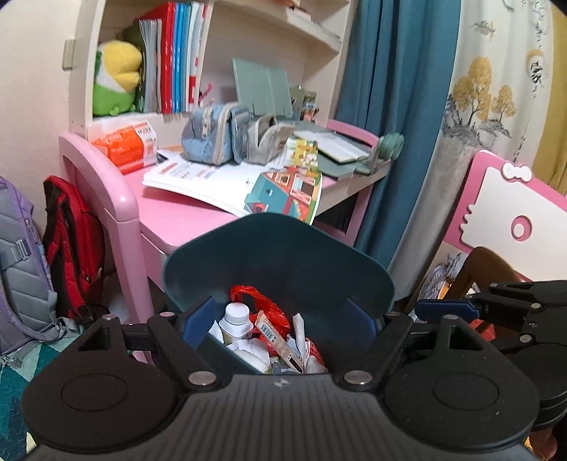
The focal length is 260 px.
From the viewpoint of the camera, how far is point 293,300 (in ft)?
1.456

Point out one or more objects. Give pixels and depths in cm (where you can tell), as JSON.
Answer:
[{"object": "pink desk", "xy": [177, 213], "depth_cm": 34.6}, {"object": "dark teal trash bin", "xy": [284, 255], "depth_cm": 40.9}, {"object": "white bottle", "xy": [235, 319], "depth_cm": 40.0}, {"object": "red plastic bag", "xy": [258, 301], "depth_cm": 42.7}, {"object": "pink chair", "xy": [514, 219]}, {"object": "red backpack", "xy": [71, 240], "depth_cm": 43.9}]

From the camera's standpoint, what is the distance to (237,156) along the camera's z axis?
455mm

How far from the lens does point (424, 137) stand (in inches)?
39.44

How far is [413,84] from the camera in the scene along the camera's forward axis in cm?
97.4

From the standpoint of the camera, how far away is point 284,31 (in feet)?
2.981

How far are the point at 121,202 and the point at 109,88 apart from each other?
36.9 cm

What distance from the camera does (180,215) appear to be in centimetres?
34.3

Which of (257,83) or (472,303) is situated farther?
(257,83)

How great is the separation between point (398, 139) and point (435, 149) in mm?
497

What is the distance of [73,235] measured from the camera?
0.432 meters

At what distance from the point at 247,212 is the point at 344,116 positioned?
1.060 m

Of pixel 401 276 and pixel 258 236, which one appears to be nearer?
pixel 258 236

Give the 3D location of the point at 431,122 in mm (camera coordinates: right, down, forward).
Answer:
(661, -493, 960)

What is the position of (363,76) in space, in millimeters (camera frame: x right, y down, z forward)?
(386, -742, 1053)

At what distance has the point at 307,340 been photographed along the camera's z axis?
1.471 feet

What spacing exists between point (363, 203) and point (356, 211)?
60mm

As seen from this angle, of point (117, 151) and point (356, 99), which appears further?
point (356, 99)
